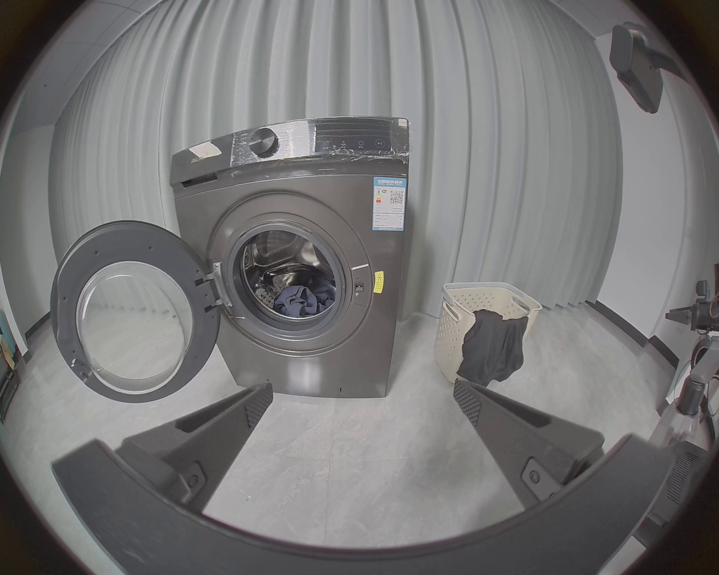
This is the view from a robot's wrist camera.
In this photo, of the dark grey garment @ column 492, row 348 and the grey washing machine @ column 300, row 186, the more distant one is the dark grey garment.
The estimated distance from the dark grey garment @ column 492, row 348 to the grey washing machine @ column 300, row 186 is 0.686m.
Seen from the camera, point column 538, row 293 lies further off than point column 345, row 286 by about 0.629m.
Of the pair point column 391, row 437 and the cream laundry basket @ column 454, row 329, the one farther out is the cream laundry basket @ column 454, row 329.
